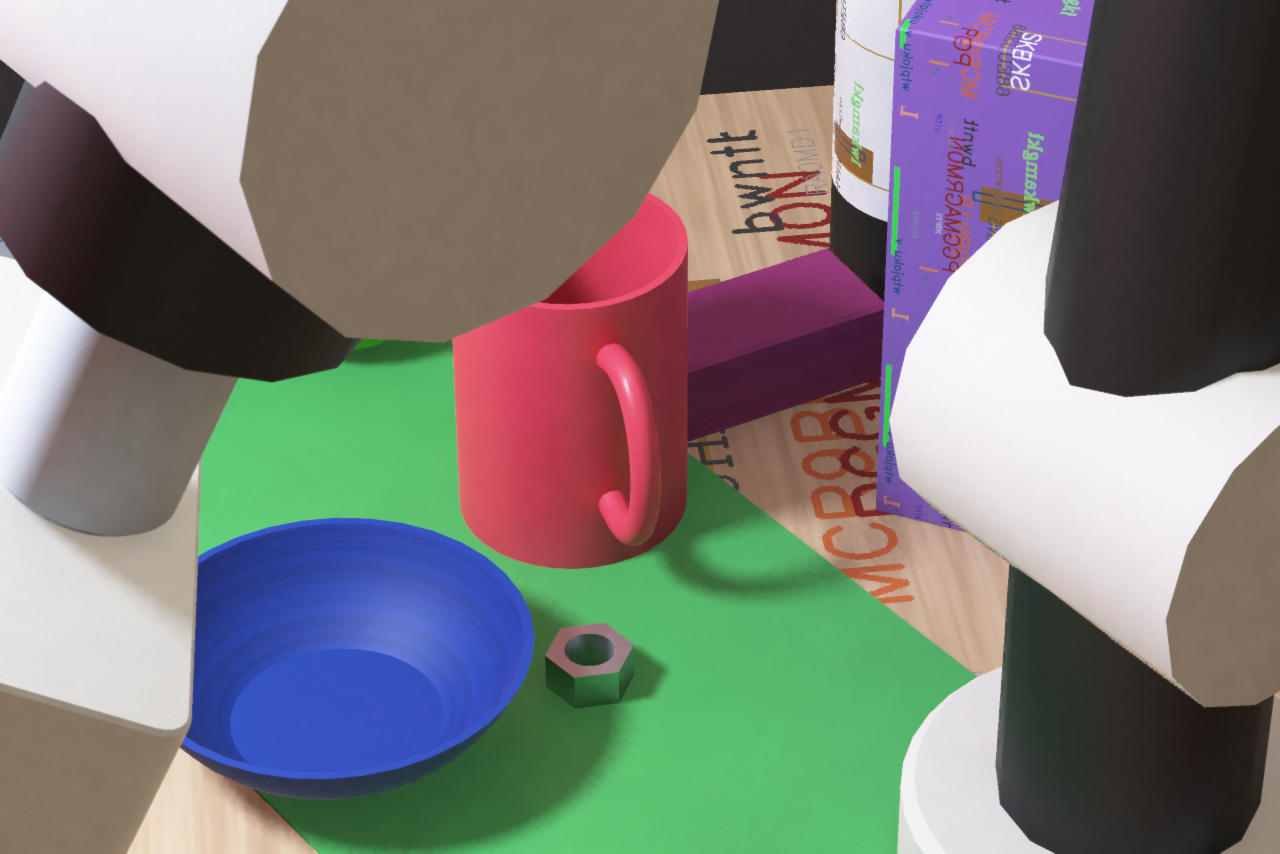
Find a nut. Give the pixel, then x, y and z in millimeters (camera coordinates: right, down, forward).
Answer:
[589, 679], at (-16, 82, 1214)

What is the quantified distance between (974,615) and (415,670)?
0.190 metres

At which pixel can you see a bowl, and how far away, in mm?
(349,656), 1236 mm

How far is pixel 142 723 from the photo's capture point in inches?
28.16

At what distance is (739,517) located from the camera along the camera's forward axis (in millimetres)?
1301

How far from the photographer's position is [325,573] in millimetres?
1244

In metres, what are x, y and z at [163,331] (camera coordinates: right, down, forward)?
(-0.089, -0.018, 0.700)

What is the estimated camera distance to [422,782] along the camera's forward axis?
119.2 centimetres

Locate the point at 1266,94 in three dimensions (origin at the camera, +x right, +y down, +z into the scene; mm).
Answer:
(161, -85, 957)

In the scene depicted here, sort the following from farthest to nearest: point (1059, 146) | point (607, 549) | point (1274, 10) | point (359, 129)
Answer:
point (607, 549) → point (1059, 146) → point (1274, 10) → point (359, 129)

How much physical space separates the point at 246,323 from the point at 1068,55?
0.526m

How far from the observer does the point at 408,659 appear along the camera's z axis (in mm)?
1234

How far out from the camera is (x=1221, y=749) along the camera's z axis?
1084 millimetres

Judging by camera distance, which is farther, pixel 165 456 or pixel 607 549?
pixel 607 549

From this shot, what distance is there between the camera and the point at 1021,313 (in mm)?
1040

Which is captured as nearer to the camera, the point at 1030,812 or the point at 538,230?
the point at 538,230

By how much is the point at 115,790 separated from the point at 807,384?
25.66 inches

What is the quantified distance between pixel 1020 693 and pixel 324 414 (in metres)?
0.350

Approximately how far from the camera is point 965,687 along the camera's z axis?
3.854 feet
